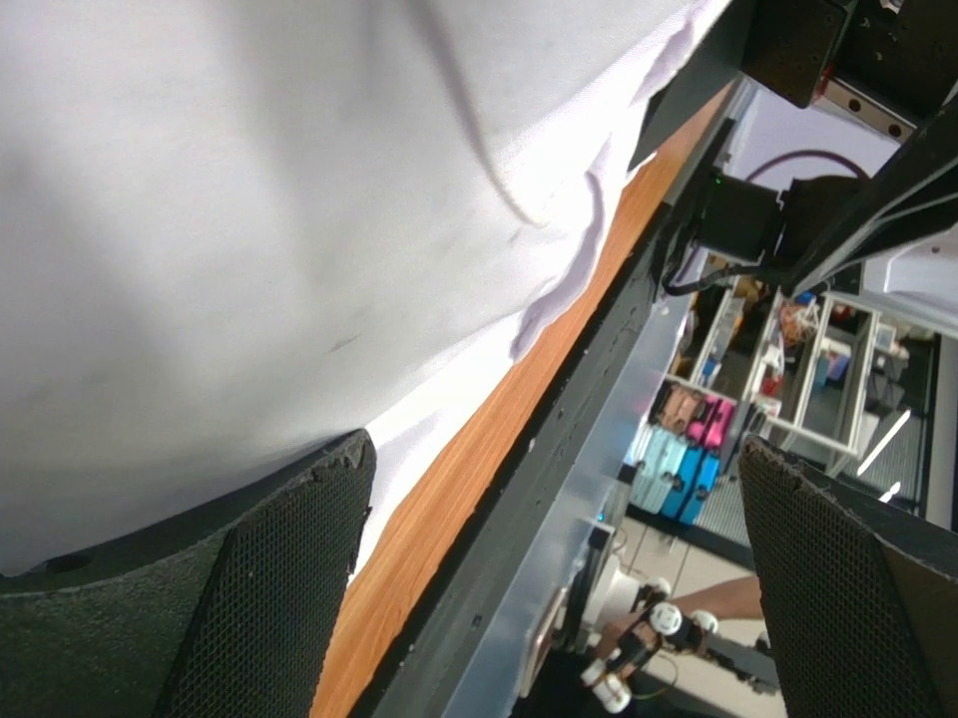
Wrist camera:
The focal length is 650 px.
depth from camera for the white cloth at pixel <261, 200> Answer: It's 96 millimetres away.
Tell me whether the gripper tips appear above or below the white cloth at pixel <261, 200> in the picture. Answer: The gripper tips appear below the white cloth at pixel <261, 200> in the picture.
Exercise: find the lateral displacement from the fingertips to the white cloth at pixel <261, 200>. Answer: 43 millimetres left to line up with the white cloth at pixel <261, 200>.
